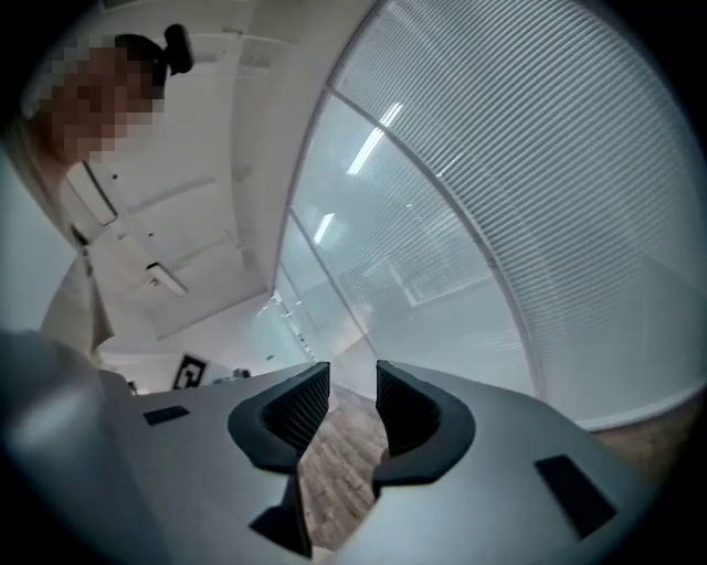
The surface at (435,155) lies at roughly 0.53 m from the camera.
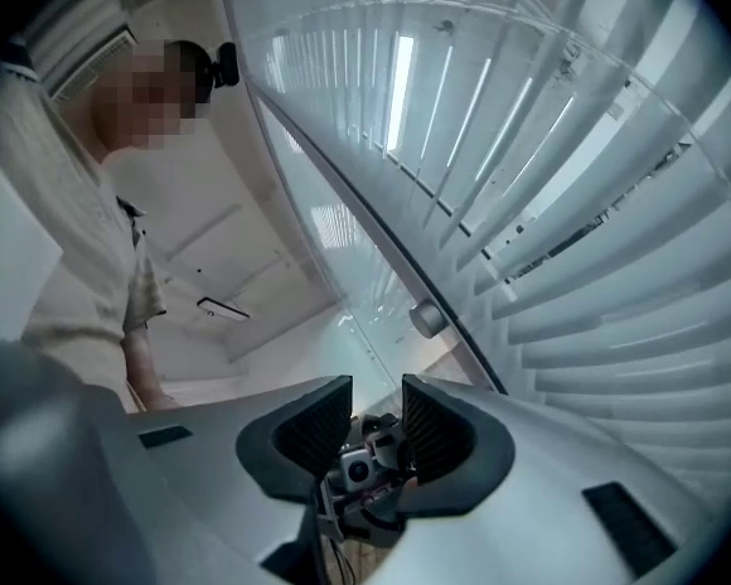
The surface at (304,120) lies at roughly 0.23 m from the camera.
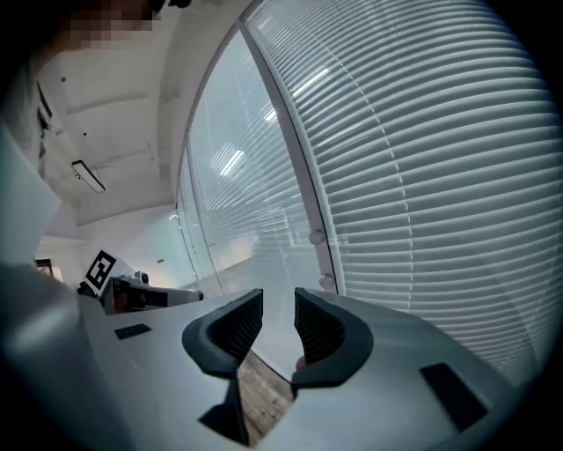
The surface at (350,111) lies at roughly 0.20 m from the camera.
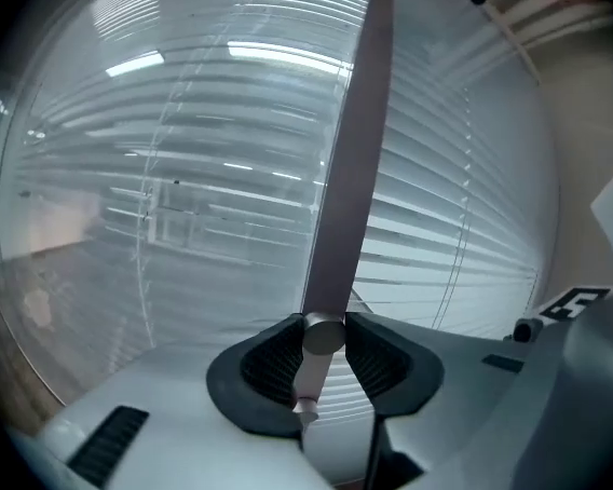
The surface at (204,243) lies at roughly 0.12 m from the camera.
